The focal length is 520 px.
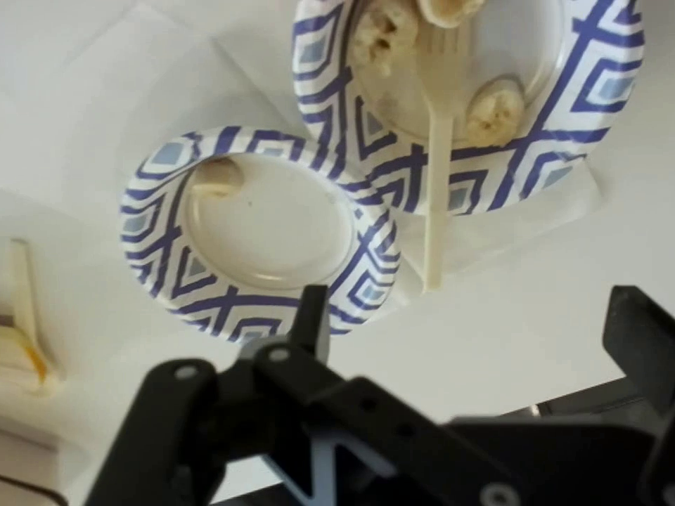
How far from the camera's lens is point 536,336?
36.7 centimetres

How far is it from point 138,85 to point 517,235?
0.742ft

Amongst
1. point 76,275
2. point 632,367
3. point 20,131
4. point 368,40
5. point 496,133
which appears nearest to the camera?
point 632,367

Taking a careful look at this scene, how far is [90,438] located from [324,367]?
0.431m

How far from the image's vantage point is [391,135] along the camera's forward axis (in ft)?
0.884

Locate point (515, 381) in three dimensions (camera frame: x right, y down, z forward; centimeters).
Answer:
(14.2, 10.2, 40.1)

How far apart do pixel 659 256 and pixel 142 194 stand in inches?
12.14

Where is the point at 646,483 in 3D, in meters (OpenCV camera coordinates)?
(0.044, 0.033, 0.070)

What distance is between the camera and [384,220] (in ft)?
0.864

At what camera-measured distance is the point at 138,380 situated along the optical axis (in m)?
0.409

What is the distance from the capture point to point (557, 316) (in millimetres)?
354

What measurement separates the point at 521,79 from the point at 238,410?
0.704 ft

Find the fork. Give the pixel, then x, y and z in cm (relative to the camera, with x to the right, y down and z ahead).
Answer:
(437, 165), at (5.0, -4.3, 25.3)

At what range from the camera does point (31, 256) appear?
1.098 feet

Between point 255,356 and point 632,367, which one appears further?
point 632,367

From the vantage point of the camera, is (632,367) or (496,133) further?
(496,133)

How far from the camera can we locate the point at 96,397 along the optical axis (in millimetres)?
424

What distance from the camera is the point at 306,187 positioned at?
0.294 meters

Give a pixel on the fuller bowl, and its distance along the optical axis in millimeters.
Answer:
(607, 78), 220 millimeters
